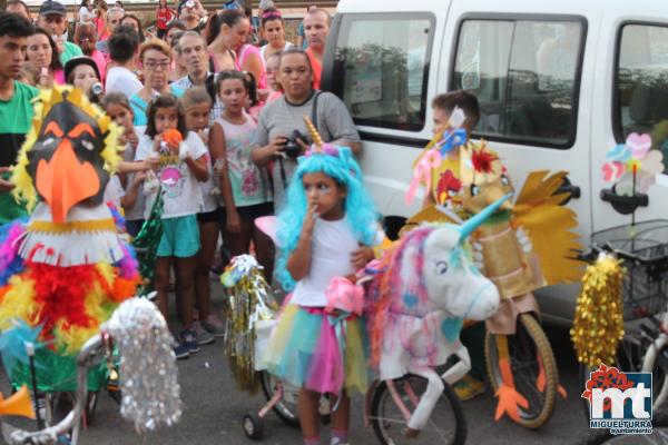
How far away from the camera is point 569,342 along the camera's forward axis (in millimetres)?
5934

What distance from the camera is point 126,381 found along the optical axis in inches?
125

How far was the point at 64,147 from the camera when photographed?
4.05 m

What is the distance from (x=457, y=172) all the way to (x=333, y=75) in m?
1.67

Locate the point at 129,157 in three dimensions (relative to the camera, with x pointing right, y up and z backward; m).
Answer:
(-1.22, 0.39, -5.87)

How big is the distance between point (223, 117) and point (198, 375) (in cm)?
170

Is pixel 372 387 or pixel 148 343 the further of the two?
pixel 372 387

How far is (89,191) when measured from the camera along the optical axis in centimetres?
406

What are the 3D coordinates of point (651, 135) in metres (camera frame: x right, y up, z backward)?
(1.54, 0.42, -4.75)

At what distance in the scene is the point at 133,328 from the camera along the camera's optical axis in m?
3.17

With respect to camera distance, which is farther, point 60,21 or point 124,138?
point 60,21

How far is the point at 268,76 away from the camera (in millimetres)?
7602

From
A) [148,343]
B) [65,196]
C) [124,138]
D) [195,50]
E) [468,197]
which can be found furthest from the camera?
[195,50]

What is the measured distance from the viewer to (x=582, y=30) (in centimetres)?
489

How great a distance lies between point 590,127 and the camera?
484cm

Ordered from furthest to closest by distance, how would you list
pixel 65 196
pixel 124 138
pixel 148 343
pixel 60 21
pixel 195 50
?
pixel 60 21
pixel 195 50
pixel 124 138
pixel 65 196
pixel 148 343

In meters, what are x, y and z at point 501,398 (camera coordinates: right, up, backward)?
(0.83, -0.87, -4.87)

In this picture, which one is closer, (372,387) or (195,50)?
(372,387)

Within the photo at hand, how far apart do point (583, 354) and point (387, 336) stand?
80 cm

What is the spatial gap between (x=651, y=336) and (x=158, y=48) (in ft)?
12.7

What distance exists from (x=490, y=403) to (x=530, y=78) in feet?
5.67

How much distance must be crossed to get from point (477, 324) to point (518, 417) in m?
0.64

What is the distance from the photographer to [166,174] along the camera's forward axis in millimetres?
5836
